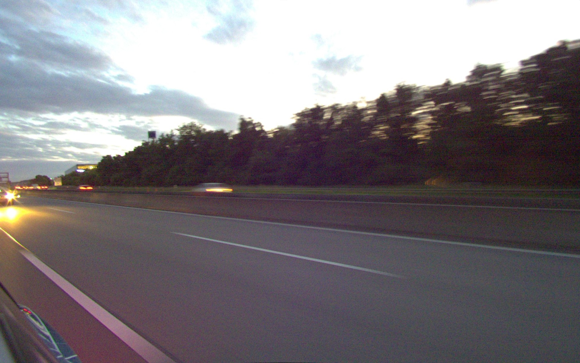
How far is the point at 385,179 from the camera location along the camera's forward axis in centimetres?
3455

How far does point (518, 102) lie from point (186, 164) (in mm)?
63663

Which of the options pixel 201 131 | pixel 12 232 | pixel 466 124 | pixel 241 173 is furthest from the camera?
pixel 201 131

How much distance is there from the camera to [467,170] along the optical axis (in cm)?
2999

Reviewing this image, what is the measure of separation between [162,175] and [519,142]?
7172cm

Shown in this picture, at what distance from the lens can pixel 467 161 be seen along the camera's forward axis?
29744 millimetres

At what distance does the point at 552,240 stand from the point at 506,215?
0.96m

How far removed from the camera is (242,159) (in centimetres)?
5806

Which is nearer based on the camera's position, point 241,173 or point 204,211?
point 204,211

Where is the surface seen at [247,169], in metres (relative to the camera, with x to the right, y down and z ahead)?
(-7.27, -1.97, 57.21)

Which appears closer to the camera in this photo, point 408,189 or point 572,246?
point 572,246

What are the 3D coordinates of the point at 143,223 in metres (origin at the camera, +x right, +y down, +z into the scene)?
(-5.77, 1.67, 12.22)

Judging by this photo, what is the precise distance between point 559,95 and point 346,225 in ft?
85.9

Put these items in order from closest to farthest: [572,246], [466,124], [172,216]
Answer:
[572,246], [172,216], [466,124]

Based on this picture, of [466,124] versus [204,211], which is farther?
[466,124]

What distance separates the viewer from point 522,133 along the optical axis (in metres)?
28.7

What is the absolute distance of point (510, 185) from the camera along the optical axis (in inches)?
1085

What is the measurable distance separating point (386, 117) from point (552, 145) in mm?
15902

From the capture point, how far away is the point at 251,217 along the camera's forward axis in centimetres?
1298

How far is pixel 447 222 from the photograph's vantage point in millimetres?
8058

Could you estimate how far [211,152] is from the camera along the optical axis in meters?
60.7

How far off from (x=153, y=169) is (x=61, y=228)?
231 feet

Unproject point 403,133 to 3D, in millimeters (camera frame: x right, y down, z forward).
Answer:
(14161, -5458, 36171)
